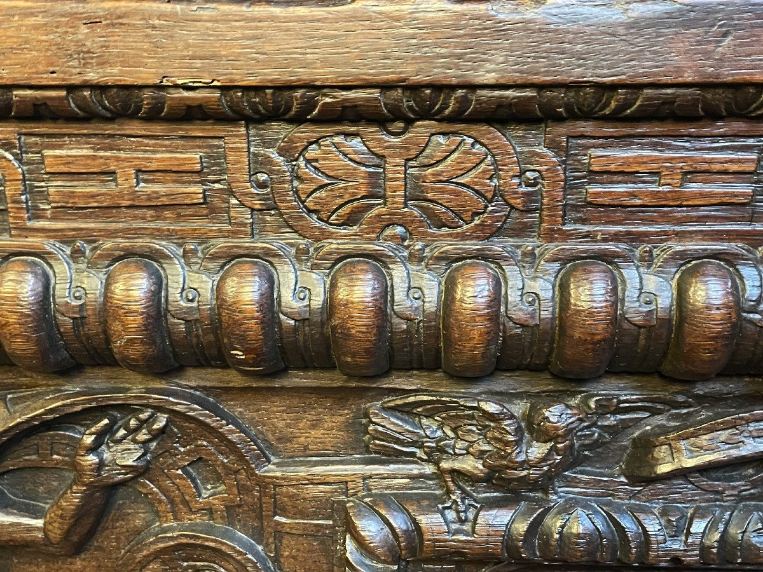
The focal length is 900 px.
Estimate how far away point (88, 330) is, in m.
0.416
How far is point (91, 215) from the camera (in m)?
0.419
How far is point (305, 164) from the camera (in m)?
0.409
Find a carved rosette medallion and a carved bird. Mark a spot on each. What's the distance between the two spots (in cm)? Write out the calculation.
Carved rosette medallion: at (399, 180), depth ≈ 40.9 cm
Carved bird: at (503, 435), depth ≈ 43.2 cm
Gap across the image ≈ 13.0 cm
Depth gap = 43.2 - 40.9 = 2.3 cm
Distance = √(gap across the image² + depth gap²) = √(13.0² + 2.3²) = 13.2 cm
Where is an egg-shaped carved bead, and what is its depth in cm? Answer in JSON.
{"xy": [703, 321], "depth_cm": 39.8}
